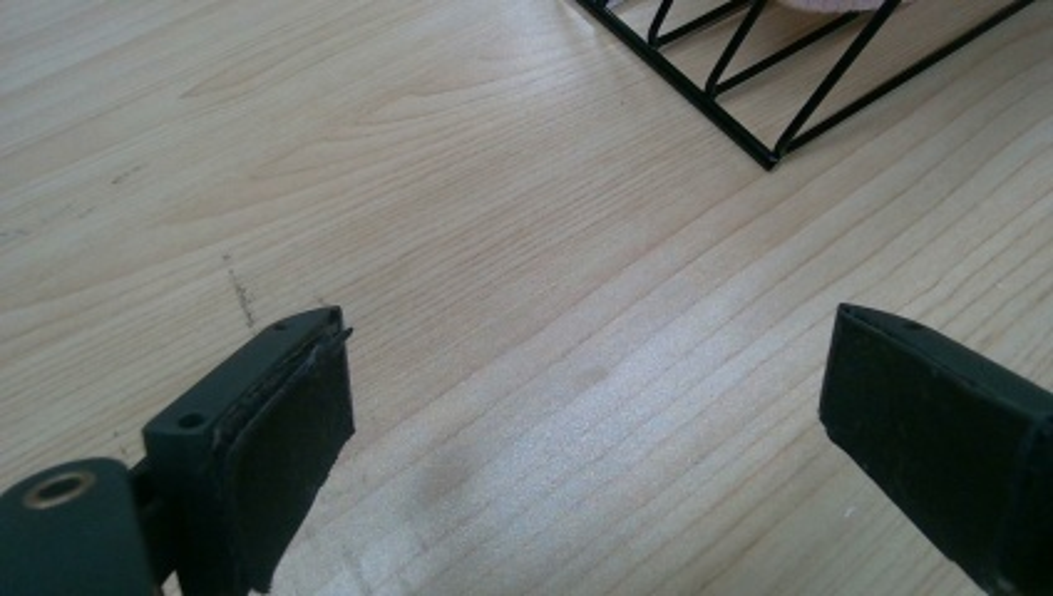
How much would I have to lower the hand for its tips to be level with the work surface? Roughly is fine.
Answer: 36 millimeters
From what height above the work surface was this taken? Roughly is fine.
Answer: 141 millimeters
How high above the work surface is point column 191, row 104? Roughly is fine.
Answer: 0 millimeters
